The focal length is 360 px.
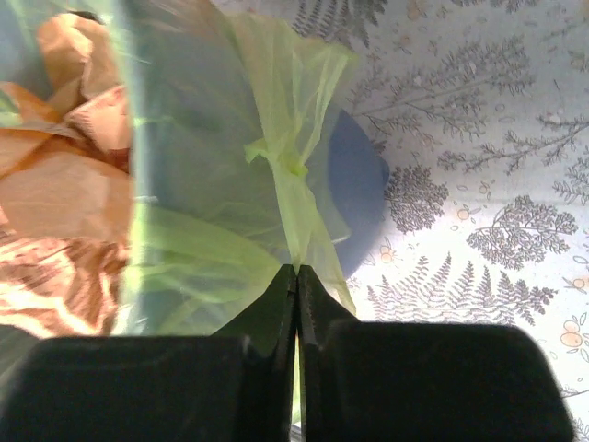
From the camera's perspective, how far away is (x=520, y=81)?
28.0 cm

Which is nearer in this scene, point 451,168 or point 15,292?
point 15,292

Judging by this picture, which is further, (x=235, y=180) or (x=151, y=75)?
(x=235, y=180)

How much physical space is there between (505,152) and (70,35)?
325mm

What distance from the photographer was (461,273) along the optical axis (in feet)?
1.015

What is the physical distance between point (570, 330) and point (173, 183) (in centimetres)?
30.6

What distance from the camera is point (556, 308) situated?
0.271 m

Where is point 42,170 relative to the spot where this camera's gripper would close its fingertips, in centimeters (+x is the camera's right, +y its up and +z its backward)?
(-12.7, 4.6, -2.8)

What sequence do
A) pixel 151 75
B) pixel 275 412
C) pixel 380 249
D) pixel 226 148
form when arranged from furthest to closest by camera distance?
1. pixel 380 249
2. pixel 226 148
3. pixel 151 75
4. pixel 275 412

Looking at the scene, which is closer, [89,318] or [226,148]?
[226,148]

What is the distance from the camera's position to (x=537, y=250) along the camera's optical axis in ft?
0.908

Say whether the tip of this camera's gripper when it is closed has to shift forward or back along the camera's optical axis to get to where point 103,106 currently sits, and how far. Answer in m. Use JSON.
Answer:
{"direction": "forward", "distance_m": 0.035}

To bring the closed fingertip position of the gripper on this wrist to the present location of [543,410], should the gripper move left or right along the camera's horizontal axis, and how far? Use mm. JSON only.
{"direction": "right", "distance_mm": 21}

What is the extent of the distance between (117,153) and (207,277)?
0.395ft

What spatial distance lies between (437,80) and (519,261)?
0.554ft

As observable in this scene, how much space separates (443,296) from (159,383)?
325 mm

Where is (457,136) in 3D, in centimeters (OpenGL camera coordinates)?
(14.0, 7.7, -30.7)

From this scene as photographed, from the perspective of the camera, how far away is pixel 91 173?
0.604ft

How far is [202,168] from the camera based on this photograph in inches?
4.64

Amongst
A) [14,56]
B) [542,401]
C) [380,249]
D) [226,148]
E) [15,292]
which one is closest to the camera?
[542,401]

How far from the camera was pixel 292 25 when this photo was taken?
1.302 ft

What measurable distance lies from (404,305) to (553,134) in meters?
0.186

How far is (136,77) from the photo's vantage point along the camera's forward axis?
0.328ft

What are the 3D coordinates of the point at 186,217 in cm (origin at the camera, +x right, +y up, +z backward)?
(-3.5, 0.3, -11.4)

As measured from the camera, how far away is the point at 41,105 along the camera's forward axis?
240 mm

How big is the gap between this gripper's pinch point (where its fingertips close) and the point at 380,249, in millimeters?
216

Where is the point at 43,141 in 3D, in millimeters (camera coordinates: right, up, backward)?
(-137, 46, -191)
